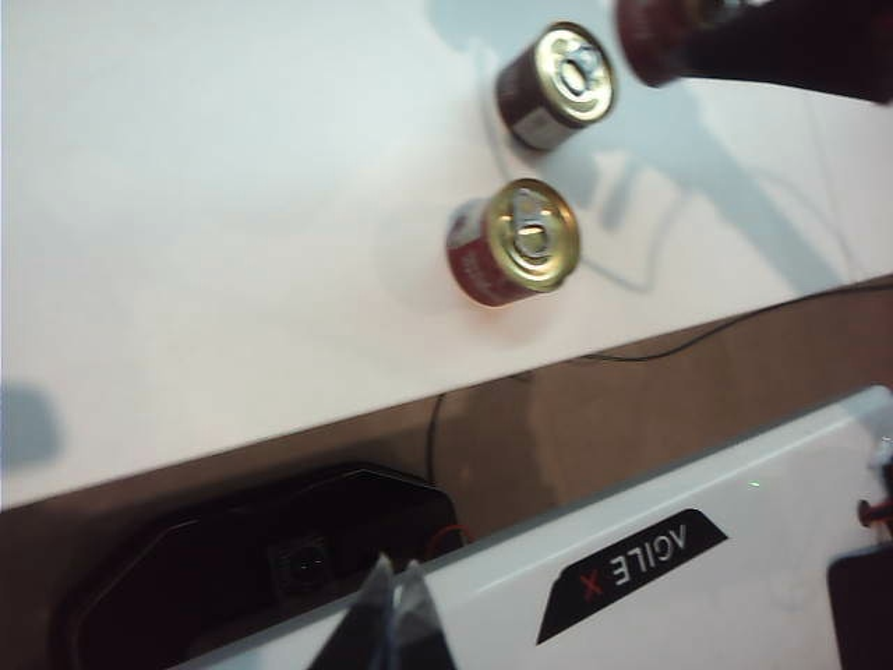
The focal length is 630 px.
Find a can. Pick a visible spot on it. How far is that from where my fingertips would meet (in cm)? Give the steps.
Where the fingertips would meet: at (396, 590), depth ~ 9.5 cm
Can: at (556, 90), depth ~ 31.0 cm
Forward = object depth - fingertip depth = 31.0 - 9.5 = 21.5 cm
Right of the fingertips ~ 5.7 cm
Down from the fingertips ~ -15.8 cm
Straight-line distance = sqrt(forward**2 + right**2 + down**2) = sqrt(21.5**2 + 5.7**2 + (-15.8)**2) = 27.3 cm
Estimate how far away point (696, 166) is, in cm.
42.2
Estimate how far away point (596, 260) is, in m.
0.360
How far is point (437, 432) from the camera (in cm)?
110.5
